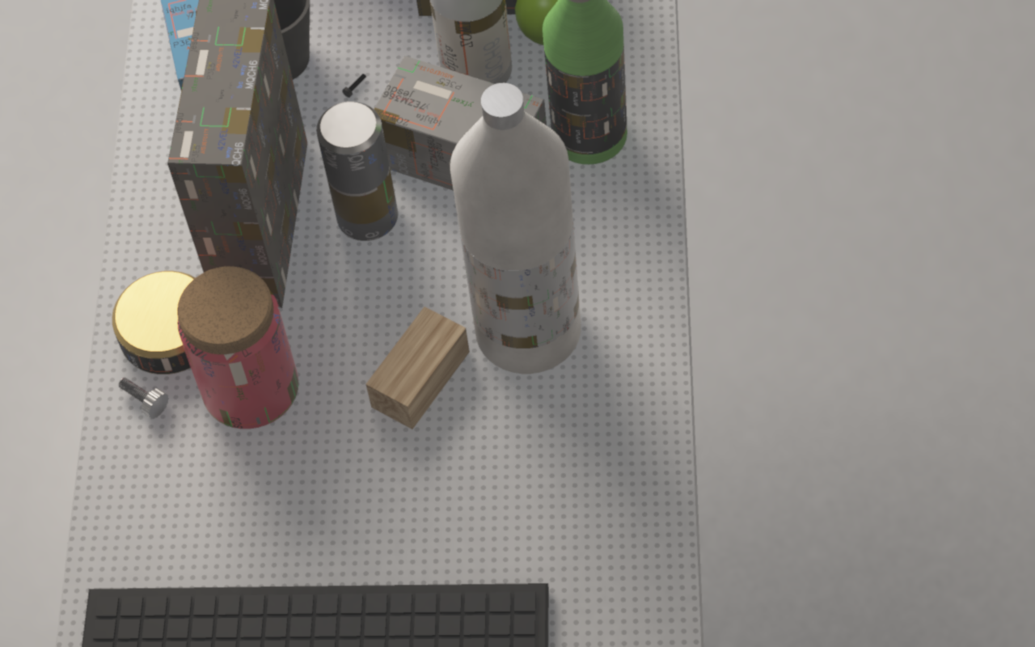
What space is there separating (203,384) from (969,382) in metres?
1.182

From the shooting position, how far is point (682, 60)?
2.977m

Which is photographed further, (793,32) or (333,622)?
(793,32)

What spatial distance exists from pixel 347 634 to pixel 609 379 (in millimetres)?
305

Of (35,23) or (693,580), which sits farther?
(35,23)

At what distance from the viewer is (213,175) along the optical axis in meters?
1.761

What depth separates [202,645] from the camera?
1.745 metres

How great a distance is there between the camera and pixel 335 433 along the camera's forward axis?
185.4 centimetres

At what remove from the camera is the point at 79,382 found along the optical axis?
2778mm

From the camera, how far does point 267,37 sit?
1824 mm

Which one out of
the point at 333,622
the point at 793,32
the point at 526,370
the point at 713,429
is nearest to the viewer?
the point at 333,622

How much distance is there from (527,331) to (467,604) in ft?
0.734

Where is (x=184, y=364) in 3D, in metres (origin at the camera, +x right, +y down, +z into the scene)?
(-0.274, 0.034, 1.883)

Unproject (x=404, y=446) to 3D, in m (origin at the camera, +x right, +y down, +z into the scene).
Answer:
(-0.091, 0.099, 1.844)

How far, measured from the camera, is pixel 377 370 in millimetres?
1839

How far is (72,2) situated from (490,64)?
4.142ft

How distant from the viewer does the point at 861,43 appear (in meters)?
2.973
